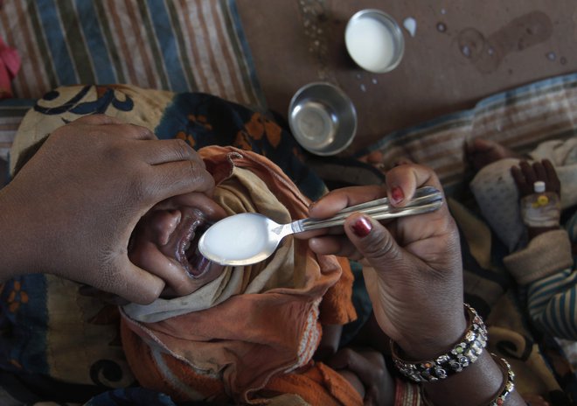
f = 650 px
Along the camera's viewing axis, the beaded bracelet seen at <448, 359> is 389 mm out.
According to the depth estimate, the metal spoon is 389 mm from the camera.
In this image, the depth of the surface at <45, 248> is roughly 341 mm.
